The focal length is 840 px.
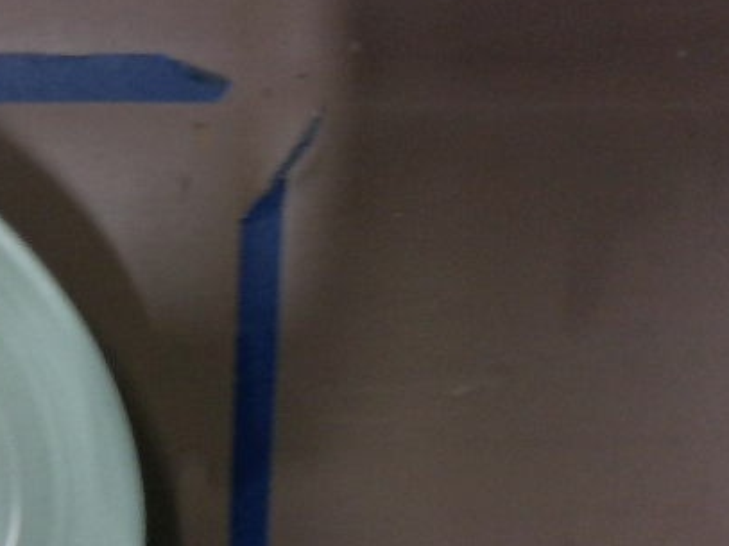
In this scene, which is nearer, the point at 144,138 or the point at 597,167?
the point at 144,138

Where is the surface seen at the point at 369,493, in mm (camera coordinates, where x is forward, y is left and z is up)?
(211, -1, -56)

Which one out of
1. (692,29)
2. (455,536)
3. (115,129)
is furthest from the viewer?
(455,536)

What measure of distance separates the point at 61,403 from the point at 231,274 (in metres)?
0.048

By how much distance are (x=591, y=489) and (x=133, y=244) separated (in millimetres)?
135

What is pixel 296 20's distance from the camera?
7.04 inches

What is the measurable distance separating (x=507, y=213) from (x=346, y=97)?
0.153ft

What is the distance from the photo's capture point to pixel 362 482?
8.27 inches

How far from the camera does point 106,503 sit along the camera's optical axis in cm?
19.0

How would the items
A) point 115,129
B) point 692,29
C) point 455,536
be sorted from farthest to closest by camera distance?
point 455,536 > point 692,29 > point 115,129

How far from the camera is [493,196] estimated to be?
198mm

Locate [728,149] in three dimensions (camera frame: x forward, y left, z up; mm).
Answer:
(206, -85, 29)

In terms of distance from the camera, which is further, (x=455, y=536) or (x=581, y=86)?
(x=455, y=536)

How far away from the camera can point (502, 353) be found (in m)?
0.209

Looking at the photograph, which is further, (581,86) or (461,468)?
(461,468)

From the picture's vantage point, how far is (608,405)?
0.219 metres

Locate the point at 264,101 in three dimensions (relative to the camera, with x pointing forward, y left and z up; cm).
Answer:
(18.2, 2.2, 3.7)

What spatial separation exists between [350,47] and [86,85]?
56 mm

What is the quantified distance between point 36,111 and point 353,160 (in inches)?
2.68

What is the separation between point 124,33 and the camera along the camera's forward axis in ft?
0.565

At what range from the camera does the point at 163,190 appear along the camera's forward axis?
0.594 feet

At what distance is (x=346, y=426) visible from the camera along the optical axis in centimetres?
20.5
